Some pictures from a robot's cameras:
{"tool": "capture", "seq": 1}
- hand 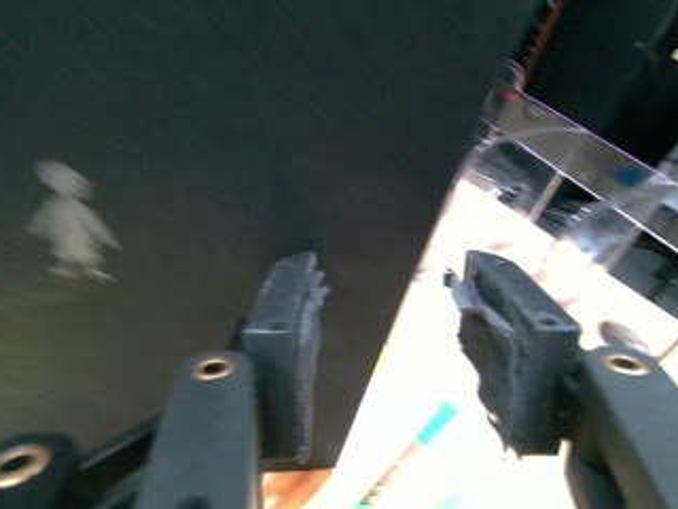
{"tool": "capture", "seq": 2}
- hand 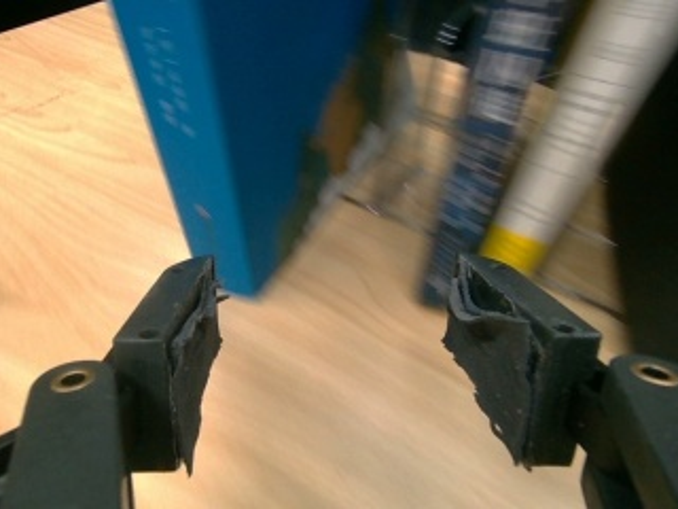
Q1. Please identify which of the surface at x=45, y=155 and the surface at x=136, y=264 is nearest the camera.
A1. It's the surface at x=136, y=264.

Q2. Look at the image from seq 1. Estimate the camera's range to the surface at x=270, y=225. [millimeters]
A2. It's about 116 millimetres away.

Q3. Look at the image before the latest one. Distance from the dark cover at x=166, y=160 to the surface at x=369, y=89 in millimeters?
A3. Looks like 49 millimetres.

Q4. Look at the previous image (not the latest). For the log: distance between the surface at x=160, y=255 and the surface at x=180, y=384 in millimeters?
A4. Roughly 65 millimetres in a straight line.

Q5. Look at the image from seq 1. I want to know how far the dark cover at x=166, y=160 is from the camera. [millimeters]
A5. Its depth is about 106 millimetres.

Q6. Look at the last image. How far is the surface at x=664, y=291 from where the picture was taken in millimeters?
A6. Roughly 169 millimetres.

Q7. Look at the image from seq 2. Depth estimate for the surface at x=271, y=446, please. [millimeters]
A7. Approximately 152 millimetres.

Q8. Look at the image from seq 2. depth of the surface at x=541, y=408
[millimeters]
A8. Somewhere near 74 millimetres.

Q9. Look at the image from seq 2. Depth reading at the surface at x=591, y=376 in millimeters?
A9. About 72 millimetres.

